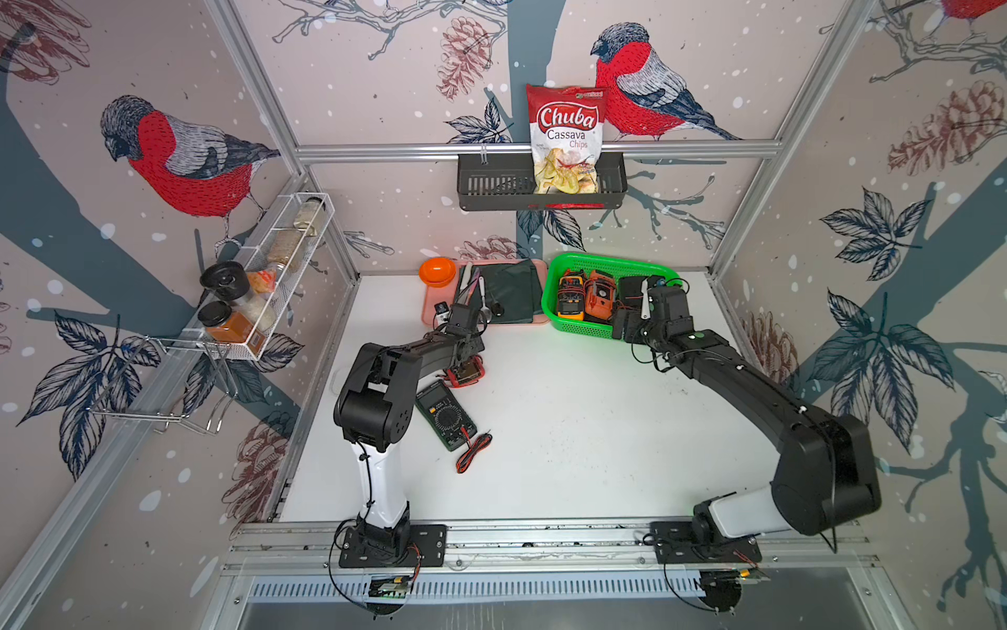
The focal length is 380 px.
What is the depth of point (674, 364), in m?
0.637
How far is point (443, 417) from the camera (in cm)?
89.6
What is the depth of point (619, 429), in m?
0.899
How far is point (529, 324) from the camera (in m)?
1.082
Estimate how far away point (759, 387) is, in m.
0.518
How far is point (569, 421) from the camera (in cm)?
91.4
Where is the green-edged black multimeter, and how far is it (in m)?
(449, 421), 0.884 m
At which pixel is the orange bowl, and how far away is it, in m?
(435, 272), 1.172 m
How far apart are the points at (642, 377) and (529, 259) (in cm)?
50.3
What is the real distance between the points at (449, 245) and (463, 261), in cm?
6.6
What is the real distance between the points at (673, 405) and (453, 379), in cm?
54.9
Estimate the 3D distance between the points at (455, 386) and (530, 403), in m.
0.190
